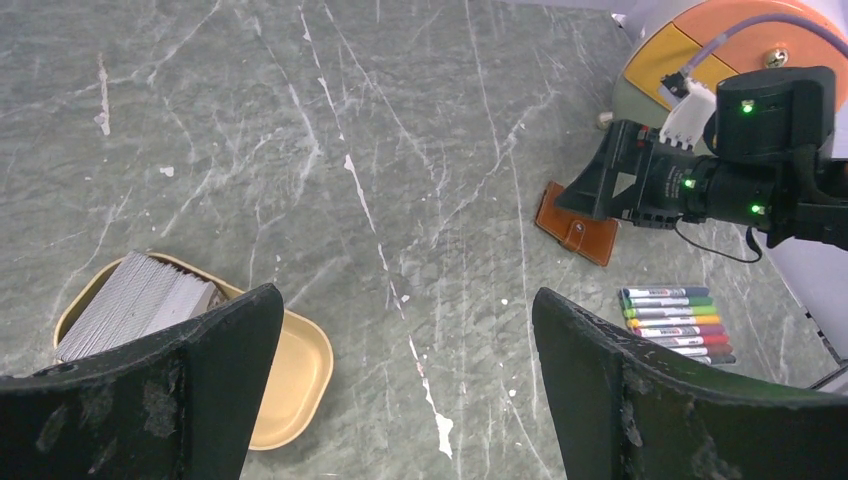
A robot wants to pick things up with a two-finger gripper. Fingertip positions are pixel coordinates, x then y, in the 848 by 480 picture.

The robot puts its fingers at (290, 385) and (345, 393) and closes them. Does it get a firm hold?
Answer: Yes

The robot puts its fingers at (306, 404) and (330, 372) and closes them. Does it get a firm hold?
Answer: No

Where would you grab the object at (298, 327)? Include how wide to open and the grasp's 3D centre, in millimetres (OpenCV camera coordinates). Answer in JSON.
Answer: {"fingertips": [[299, 385], [337, 390]], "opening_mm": 32, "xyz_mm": [-87, 122, 361]}

